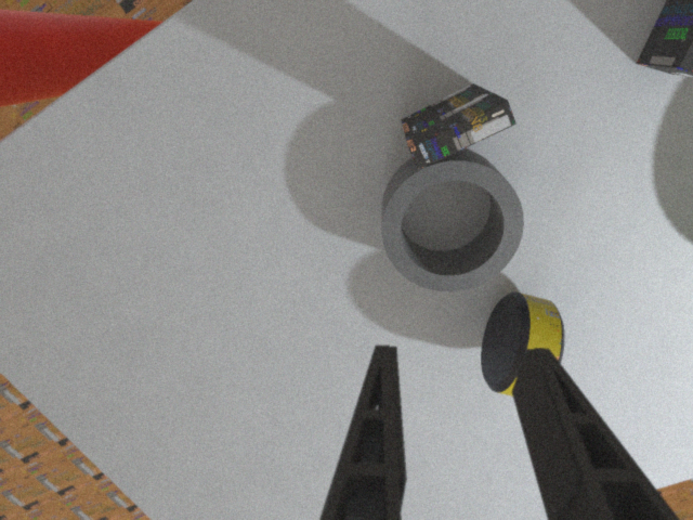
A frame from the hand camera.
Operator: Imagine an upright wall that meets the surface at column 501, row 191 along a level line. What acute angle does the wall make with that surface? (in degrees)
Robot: 90
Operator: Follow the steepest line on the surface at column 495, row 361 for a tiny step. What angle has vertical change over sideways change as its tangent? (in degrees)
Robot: 90
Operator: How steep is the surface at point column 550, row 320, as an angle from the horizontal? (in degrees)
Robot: 65
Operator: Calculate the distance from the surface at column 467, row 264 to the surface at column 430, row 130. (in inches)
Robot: 5.2
